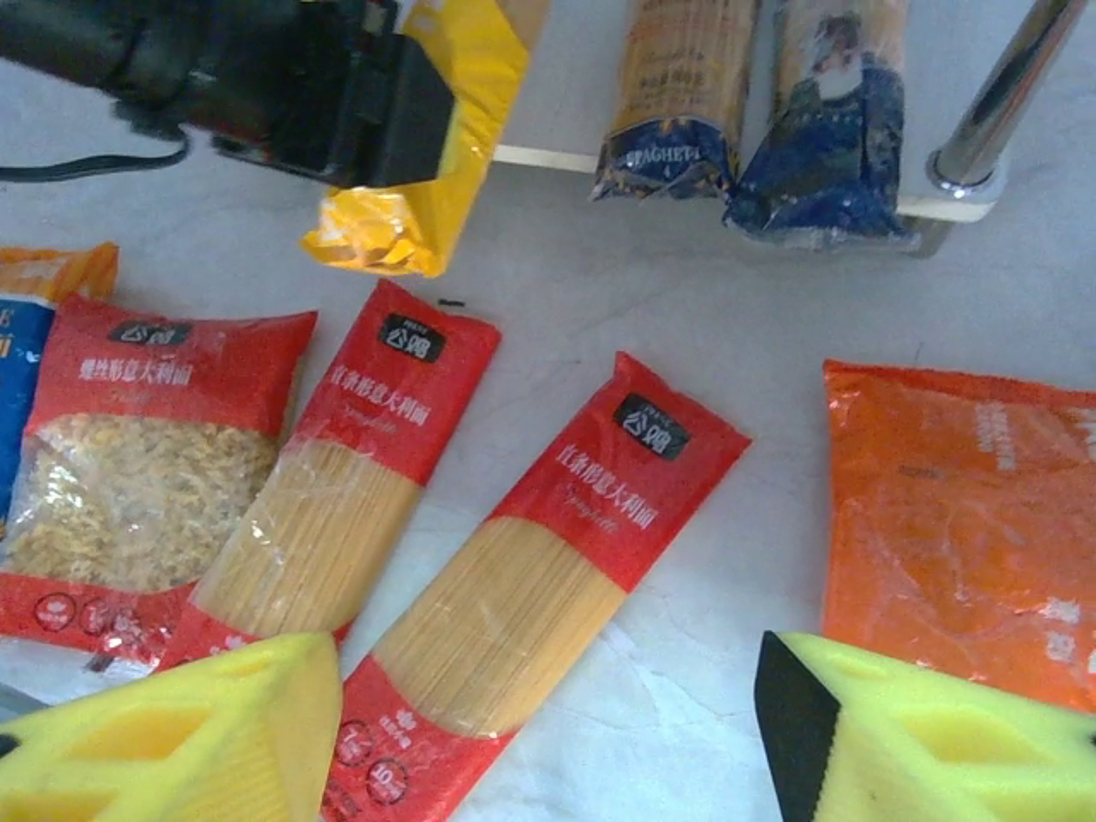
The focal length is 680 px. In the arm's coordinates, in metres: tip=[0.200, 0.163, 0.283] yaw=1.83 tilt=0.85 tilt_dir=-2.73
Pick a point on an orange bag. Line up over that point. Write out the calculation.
Orange bag: pixel (964, 552)
Where the gripper would land: (640, 674)
Gap right in the image ≈ 0.145 m
Gap up in the image ≈ 0.047 m
Image right, in the arm's axes = (cos(yaw), sin(yaw)) = (cos(1.83), sin(1.83)) = (-0.256, 0.967)
Image up, in the arm's axes = (-sin(yaw), cos(yaw)) = (-0.967, -0.256)
Move = gap right × image right + gap up × image up = 0.145 × (-0.256, 0.967) + 0.047 × (-0.967, -0.256) = (-0.083, 0.128) m
Goal = tip + move = (0.200, 0.163) + (-0.083, 0.128) = (0.117, 0.291) m
Distance to move = √((-0.083)² + 0.128²) = 0.153 m
Already lined up (within 0.02 m)? 0.153 ≥ 0.02, so no
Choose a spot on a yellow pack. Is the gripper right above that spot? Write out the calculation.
Yellow pack: pixel (401, 230)
Where the gripper would land: (640, 674)
Gap right in the image ≈ -0.087 m
Gap up in the image ≈ 0.183 m
Image right, in the arm's axes = (cos(yaw), sin(yaw)) = (cos(1.83), sin(1.83)) = (-0.256, 0.967)
Image up, in the arm's axes = (-sin(yaw), cos(yaw)) = (-0.967, -0.256)
Move = gap right × image right + gap up × image up = -0.087 × (-0.256, 0.967) + 0.183 × (-0.967, -0.256) = (-0.155, -0.131) m
Goal = tip + move = (0.200, 0.163) + (-0.155, -0.131) = (0.045, 0.032) m
Distance to move = √((-0.155)² + (-0.131)²) = 0.203 m
Lined up (within 0.02 m)? 0.203 ≥ 0.02, so no
